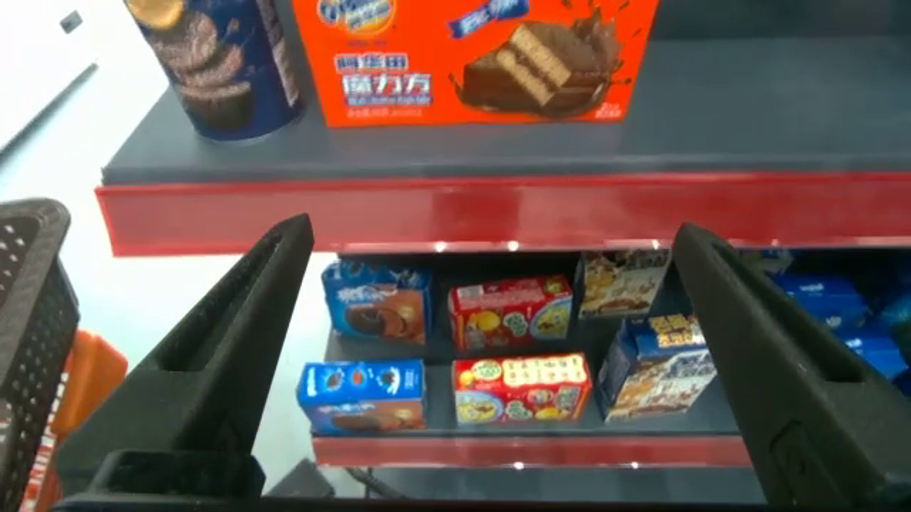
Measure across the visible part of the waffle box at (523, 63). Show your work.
True size: about 16.7 cm
Endpoints: (311, 63), (639, 63)
Size in pixels = 639 - 311 = 328 px
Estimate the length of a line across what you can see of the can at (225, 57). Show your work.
True size: about 6.1 cm
Endpoints: (169, 76), (284, 39)
Size in pixels = sqrt((284 - 169)^2 + (76 - 39)^2) = 121 px
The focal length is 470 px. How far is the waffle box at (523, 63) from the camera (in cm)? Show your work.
Depth = focal length * true size / size in pixels = 470 * 16.7 / 328 = 23.9 cm
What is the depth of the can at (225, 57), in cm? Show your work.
Depth = focal length * true size / size in pixels = 470 * 6.1 / 121 = 23.7 cm
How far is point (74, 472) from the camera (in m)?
0.063
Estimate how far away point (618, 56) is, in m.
0.231
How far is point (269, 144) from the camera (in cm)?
25.8
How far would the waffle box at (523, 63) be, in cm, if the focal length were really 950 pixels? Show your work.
Depth = focal length * true size / size in pixels = 950 * 16.7 / 328 = 48.4 cm
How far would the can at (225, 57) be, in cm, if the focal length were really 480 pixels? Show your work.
Depth = focal length * true size / size in pixels = 480 * 6.1 / 121 = 24.2 cm
